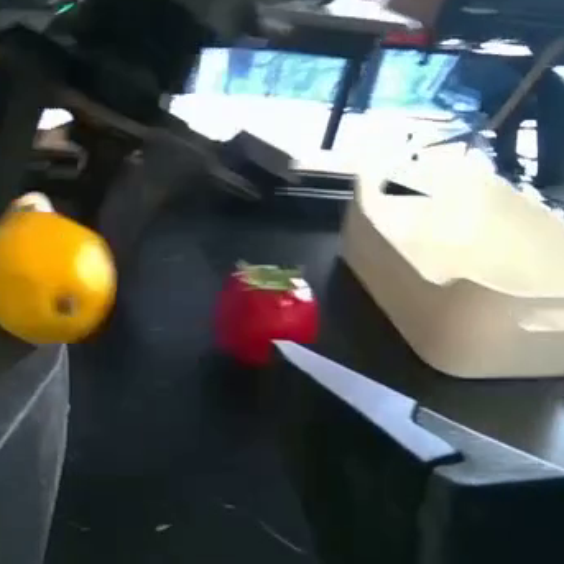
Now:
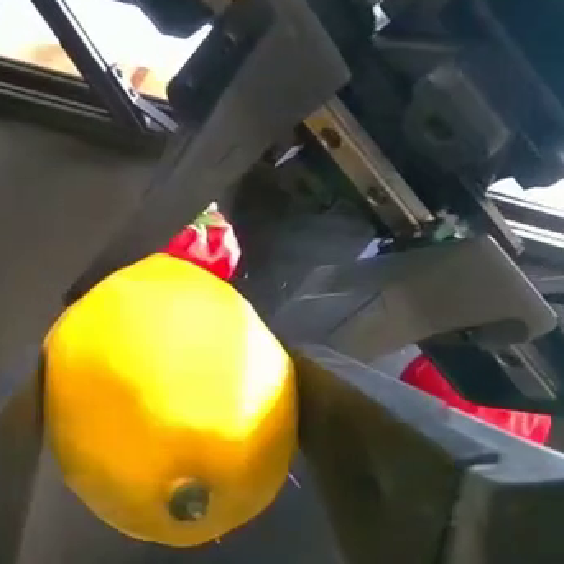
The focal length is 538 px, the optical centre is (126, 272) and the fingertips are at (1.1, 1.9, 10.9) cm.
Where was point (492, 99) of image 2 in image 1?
[130, 59]
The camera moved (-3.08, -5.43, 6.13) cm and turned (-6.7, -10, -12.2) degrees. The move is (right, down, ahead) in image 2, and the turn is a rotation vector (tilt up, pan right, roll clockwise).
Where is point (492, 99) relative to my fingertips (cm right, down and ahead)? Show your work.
Match in image 1: (130, 59)
Lens distortion: small
Without the rotation = (130, 59) rotated by (6.7, 10, 12.2) degrees = (283, -7)
Parallax in x = 283 - 492 = -209 px
Pixels from centre = 283 - 126 = 157 px
Depth = (focal length * move right - pixels from centre * move ahead) / parallax = (538 * (-3.08) - 157 * 6.13) / (-209) = (-1657.04 - 962.41) / (-209) = -2619.45 / (-209) = 12.5 cm
Right of the camera = (x - centre x) * depth / focal length = (492 - 126) * 12.5 / 538 = 8.5 cm
Down from the camera = (y - centre y) * depth / focal length = (99 - 272) * 12.5 / 538 = -4.0 cm
Offset = (right, down, depth) - fingertips = (8.5, -4.0, 12.5) - (1.1, 1.9, 10.9) = (7.4, -5.9, 1.6) cm
Is that point where the fingertips would close? no
